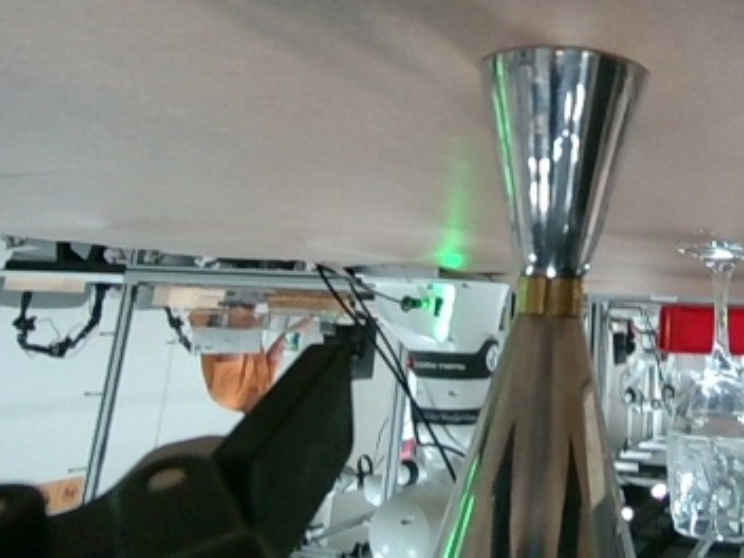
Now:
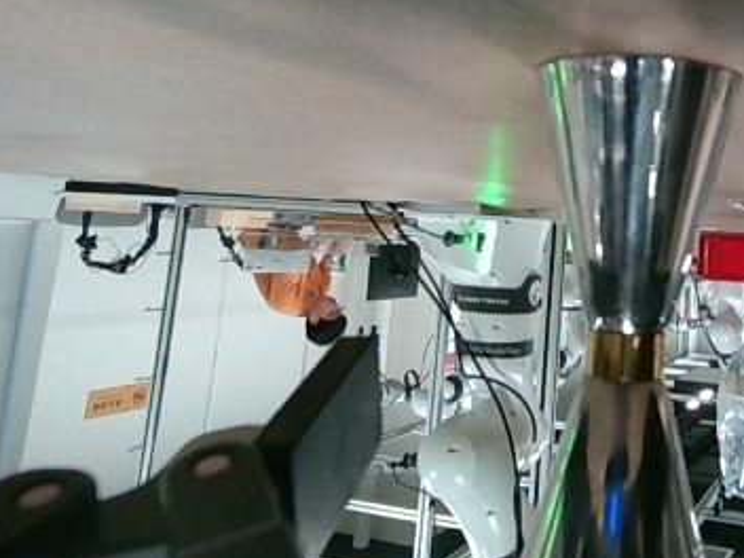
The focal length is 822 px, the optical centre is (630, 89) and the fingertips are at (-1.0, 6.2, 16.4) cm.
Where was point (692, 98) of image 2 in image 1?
[605, 81]
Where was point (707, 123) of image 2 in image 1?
[618, 101]
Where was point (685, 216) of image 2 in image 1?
[600, 179]
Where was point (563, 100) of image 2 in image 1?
[500, 89]
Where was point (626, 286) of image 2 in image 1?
[549, 236]
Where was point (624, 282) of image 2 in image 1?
[548, 232]
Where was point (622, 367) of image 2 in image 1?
[546, 304]
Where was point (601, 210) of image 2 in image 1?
[530, 173]
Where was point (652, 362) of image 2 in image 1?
[572, 300]
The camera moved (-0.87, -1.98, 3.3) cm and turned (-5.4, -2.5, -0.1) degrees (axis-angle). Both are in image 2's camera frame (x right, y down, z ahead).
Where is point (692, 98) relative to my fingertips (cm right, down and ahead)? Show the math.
Match in image 1: (605, 81)
Lens distortion: small
Without the rotation = (605, 81) rotated by (5.4, 2.5, 0.1) degrees = (641, 3)
Disparity in y = 3 − 98 = -95 px
Pixels from centre = 3 − 89 = -86 px
Depth = (focal length × move down − pixels from centre × move ahead) / disparity = (822 × (-1.98) − (-86) × 3.3) / (-95) = (-1627.56 − (-283.8)) / (-95) = -1343.76 / (-95) = 14.1 cm
Right of the camera = (x − centre x) × depth / focal length = (692 − 630) × 14.1 / 822 = 1.1 cm
Down from the camera = (y − centre y) × depth / focal length = (98 − 89) × 14.1 / 822 = 0.2 cm
Offset = (right, down, depth) − fingertips = (1.1, 0.2, 14.1) − (-1.0, 6.2, 16.4) = (2.1, -6.0, -2.3) cm
If I closed now, would that point be between the fingertips? no
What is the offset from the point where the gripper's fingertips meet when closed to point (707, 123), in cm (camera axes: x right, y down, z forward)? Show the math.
Match in image 1: (618, 101)
Lens distortion: small
Without the rotation = (618, 101) rotated by (5.4, 2.5, 0.1) degrees = (654, 23)
Disparity in y = 23 − 123 = -100 px
Pixels from centre = 23 − 89 = -66 px
Depth = (focal length × move down − pixels from centre × move ahead) / disparity = (822 × (-1.98) − (-66) × 3.3) / (-100) = (-1627.56 − (-217.8)) / (-100) = -1409.76 / (-100) = 14.1 cm
Right of the camera = (x − centre x) × depth / focal length = (707 − 630) × 14.1 / 822 = 1.3 cm
Down from the camera = (y − centre y) × depth / focal length = (123 − 89) × 14.1 / 822 = 0.6 cm
Offset = (right, down, depth) − fingertips = (1.3, 0.6, 14.1) − (-1.0, 6.2, 16.4) = (2.3, -5.6, -2.3) cm
If I closed now, would that point be between the fingertips? no
